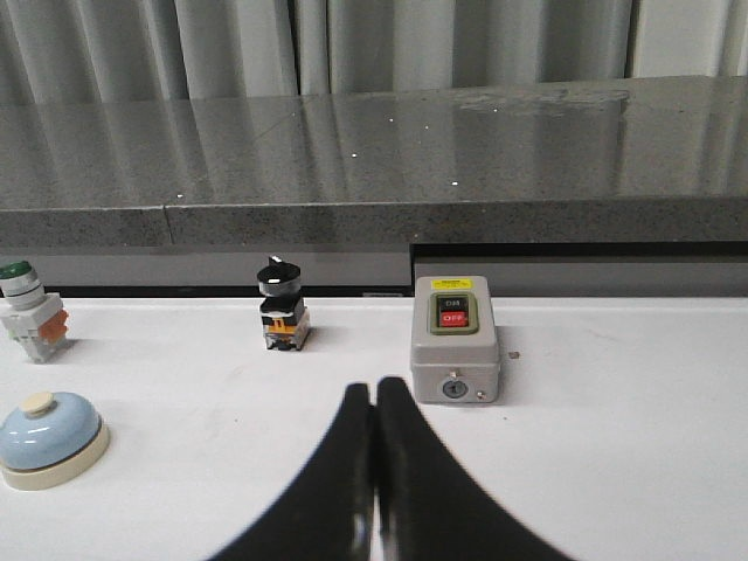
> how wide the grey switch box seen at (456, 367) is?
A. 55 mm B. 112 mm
A
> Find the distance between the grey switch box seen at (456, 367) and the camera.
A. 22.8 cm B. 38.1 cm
B
